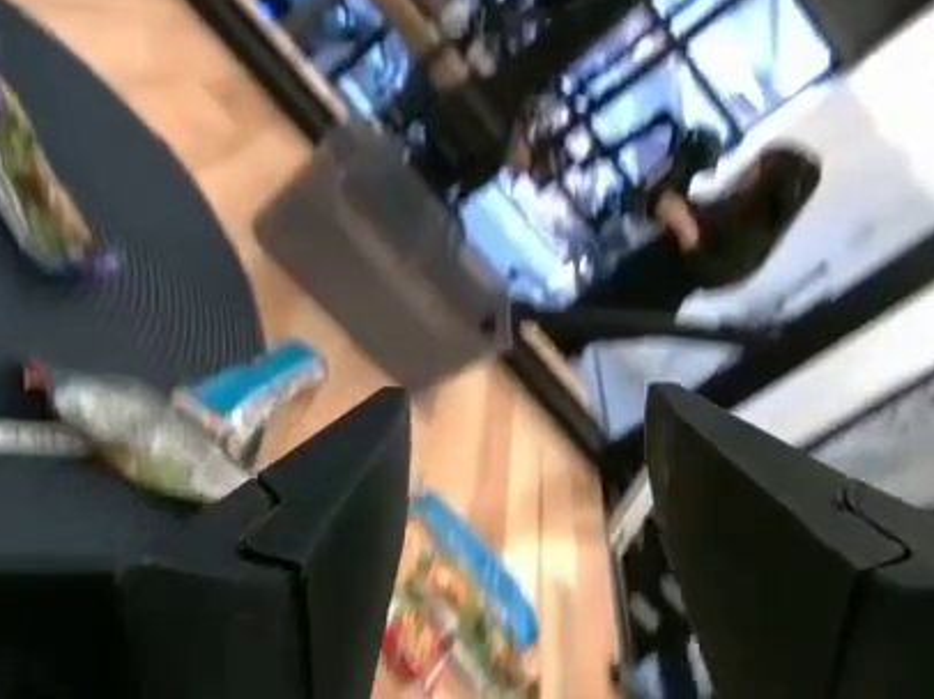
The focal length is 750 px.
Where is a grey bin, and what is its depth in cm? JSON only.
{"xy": [360, 231], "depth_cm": 51.0}
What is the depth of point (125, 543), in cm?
27.8
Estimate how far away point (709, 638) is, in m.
0.084
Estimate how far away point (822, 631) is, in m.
0.063
